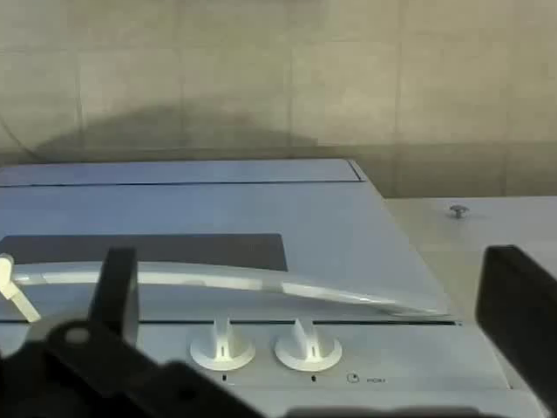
**Is the surface at [91, 140] more in the foreground than the lever @ [15, 291]?
[A] No [B] Yes**
A

**which one is more distant the surface at [91, 167] or the white stove @ [186, 208]
[A] the surface at [91, 167] [B] the white stove @ [186, 208]**
A

**I'm trying to figure out how much farther back the surface at [401, 138] is than the surface at [16, 273]. Any idea?
[A] 42 cm [B] 143 cm [C] 78 cm**
C

**What's the camera depth reading for the surface at [37, 147]?
[A] 221 cm [B] 137 cm**
B

